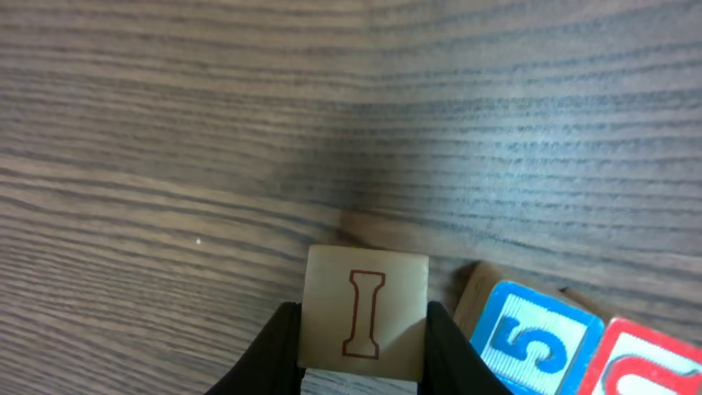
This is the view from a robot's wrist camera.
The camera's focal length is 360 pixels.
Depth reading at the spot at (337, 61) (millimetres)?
138 millimeters.
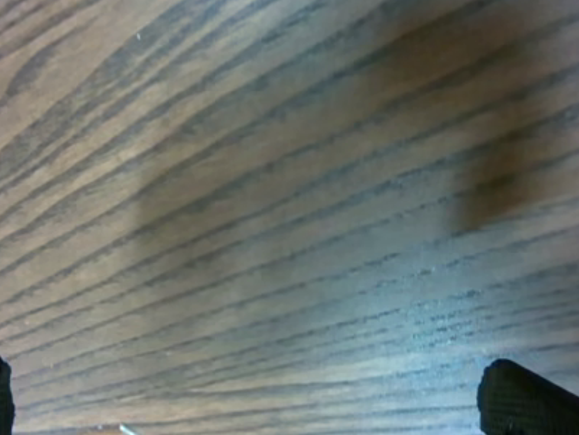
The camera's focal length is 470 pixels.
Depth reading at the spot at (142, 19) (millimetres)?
114 millimeters.
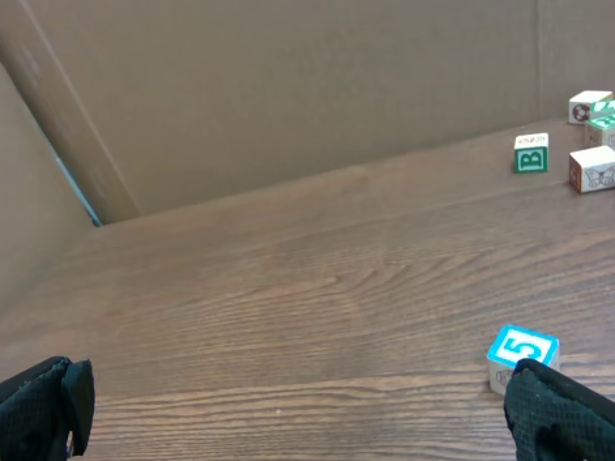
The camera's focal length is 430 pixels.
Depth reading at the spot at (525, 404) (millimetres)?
88 millimeters.
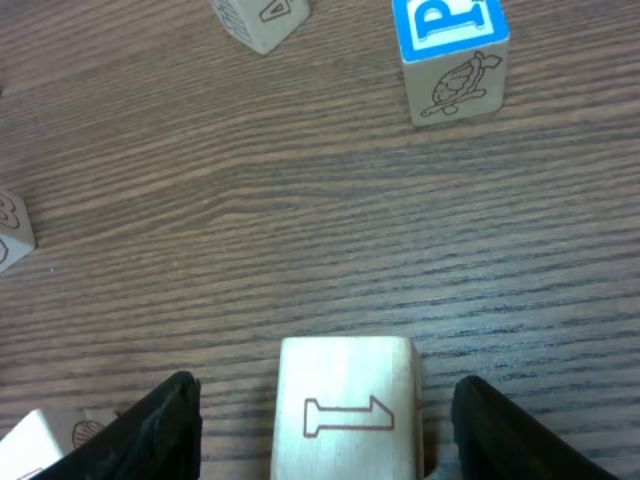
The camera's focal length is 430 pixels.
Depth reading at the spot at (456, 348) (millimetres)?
115 millimeters.
